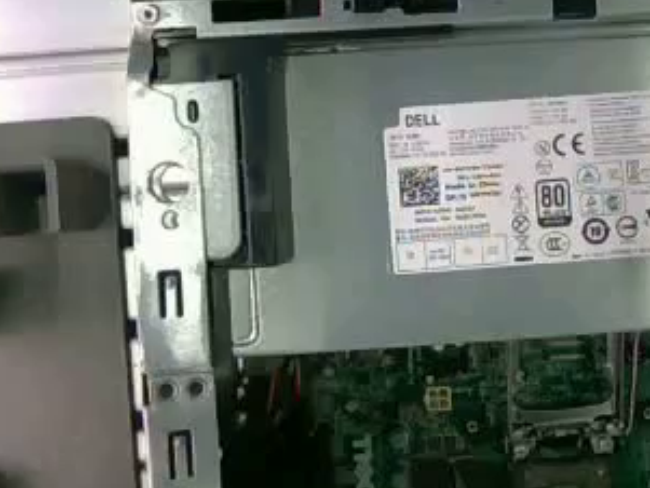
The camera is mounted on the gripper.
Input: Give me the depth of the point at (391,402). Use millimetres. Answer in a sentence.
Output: Measured from the camera, the point at (391,402) is 361 mm away.
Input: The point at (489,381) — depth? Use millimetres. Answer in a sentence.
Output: The z-distance from the camera to the point at (489,381) is 358 mm.
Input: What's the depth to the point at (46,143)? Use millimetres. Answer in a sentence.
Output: Looking through the camera, the point at (46,143) is about 380 mm away.
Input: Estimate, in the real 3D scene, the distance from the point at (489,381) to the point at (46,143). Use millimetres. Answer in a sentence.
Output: Going straight from the point at (489,381) to the point at (46,143) covers 215 mm.
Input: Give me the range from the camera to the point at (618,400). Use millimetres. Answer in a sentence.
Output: The distance from the camera to the point at (618,400) is 355 mm.
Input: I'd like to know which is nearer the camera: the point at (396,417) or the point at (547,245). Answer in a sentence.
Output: Looking at the point at (396,417) and the point at (547,245), the camera sits closer to the point at (547,245).
